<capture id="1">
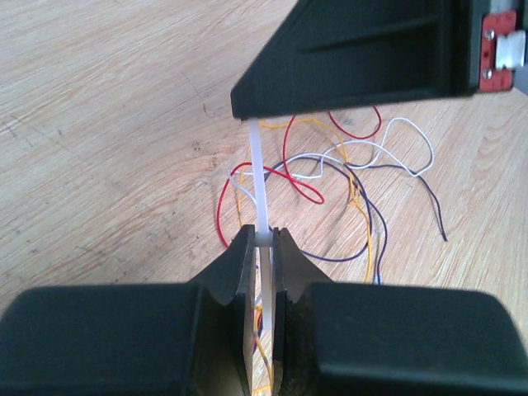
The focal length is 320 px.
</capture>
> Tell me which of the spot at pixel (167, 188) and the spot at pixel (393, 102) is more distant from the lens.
For the spot at pixel (167, 188) versus the spot at pixel (393, 102), the deeper object is the spot at pixel (167, 188).
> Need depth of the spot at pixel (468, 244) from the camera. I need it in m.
From the lens, the spot at pixel (468, 244) is about 0.306 metres away.
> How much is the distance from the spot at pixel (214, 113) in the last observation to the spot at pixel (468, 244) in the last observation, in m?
The spot at pixel (214, 113) in the last observation and the spot at pixel (468, 244) in the last observation are 0.270 metres apart.
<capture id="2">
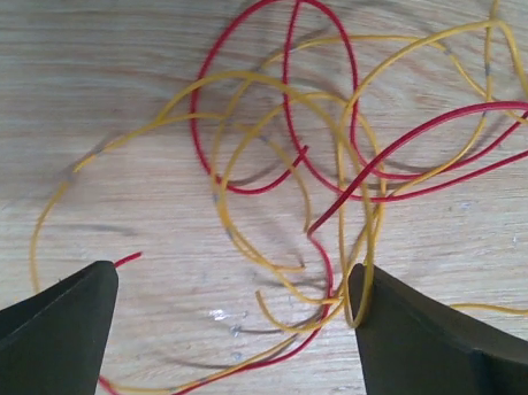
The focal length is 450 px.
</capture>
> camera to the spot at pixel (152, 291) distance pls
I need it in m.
Looking through the camera, the spot at pixel (152, 291) is about 0.179 metres away.
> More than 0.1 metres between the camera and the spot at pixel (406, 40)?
yes
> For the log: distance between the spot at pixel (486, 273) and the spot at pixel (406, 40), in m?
From the spot at pixel (486, 273) to the spot at pixel (406, 40) it is 0.112 metres.
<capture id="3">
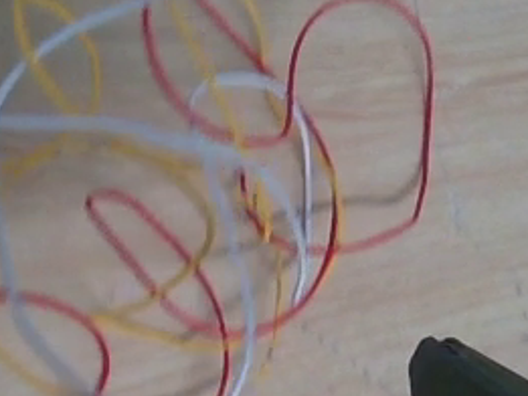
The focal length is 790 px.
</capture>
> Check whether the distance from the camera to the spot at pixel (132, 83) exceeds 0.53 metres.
no
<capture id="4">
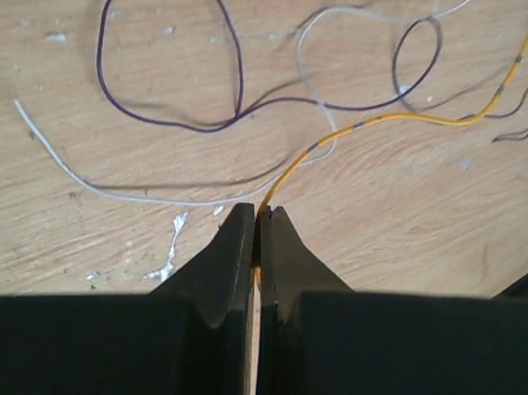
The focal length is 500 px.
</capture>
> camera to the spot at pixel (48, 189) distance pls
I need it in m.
The z-distance from the camera to the spot at pixel (48, 189) is 0.224 metres.
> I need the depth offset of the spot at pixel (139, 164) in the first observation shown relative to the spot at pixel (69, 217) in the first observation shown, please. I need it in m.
Seen from the camera, the spot at pixel (139, 164) in the first observation shown lies further off than the spot at pixel (69, 217) in the first observation shown by about 0.034 metres.
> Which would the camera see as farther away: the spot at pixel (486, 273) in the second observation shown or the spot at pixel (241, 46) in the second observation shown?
Checking the spot at pixel (486, 273) in the second observation shown against the spot at pixel (241, 46) in the second observation shown, the farther from the camera turns out to be the spot at pixel (486, 273) in the second observation shown.
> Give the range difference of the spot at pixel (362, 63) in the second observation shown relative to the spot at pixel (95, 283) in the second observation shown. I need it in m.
The range offset of the spot at pixel (362, 63) in the second observation shown beyond the spot at pixel (95, 283) in the second observation shown is 0.043 metres.
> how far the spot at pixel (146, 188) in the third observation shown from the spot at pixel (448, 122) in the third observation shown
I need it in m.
The estimated distance from the spot at pixel (448, 122) in the third observation shown to the spot at pixel (146, 188) in the third observation shown is 0.114 metres.
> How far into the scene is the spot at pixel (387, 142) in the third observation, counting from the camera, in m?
Measured from the camera, the spot at pixel (387, 142) in the third observation is 0.289 metres away.
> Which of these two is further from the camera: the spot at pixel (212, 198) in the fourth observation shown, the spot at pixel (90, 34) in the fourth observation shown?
Of the spot at pixel (212, 198) in the fourth observation shown and the spot at pixel (90, 34) in the fourth observation shown, the one with the larger depth is the spot at pixel (212, 198) in the fourth observation shown.
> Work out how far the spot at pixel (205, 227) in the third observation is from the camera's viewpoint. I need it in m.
From where the picture was taken, the spot at pixel (205, 227) in the third observation is about 0.263 metres away.
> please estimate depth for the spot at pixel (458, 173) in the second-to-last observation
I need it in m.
The range from the camera to the spot at pixel (458, 173) in the second-to-last observation is 0.296 metres.
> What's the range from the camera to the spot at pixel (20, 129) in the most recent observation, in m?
The spot at pixel (20, 129) in the most recent observation is at a depth of 0.209 metres.
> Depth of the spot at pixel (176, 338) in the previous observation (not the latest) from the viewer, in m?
The spot at pixel (176, 338) in the previous observation (not the latest) is at a depth of 0.254 metres.
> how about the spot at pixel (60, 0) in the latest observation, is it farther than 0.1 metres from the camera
yes
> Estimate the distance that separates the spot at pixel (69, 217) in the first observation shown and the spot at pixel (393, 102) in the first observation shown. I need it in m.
The distance from the spot at pixel (69, 217) in the first observation shown to the spot at pixel (393, 102) in the first observation shown is 0.208 metres.
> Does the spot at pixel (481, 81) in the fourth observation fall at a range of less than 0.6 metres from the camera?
yes
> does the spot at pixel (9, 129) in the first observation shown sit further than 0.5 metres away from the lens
no
